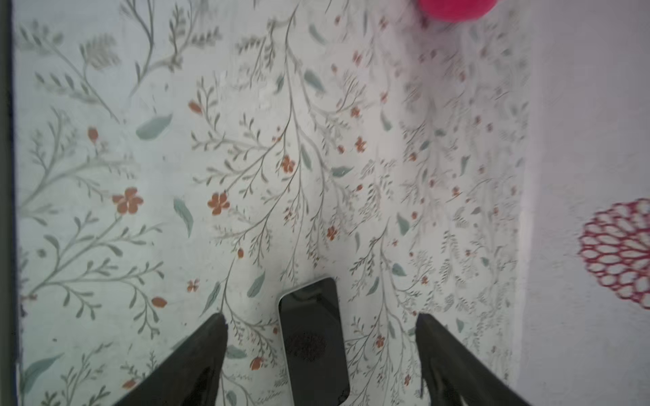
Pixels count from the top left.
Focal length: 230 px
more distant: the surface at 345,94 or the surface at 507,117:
the surface at 507,117
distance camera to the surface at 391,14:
29.2 centimeters
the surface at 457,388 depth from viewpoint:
7.0 centimeters
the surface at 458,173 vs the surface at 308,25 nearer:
the surface at 308,25
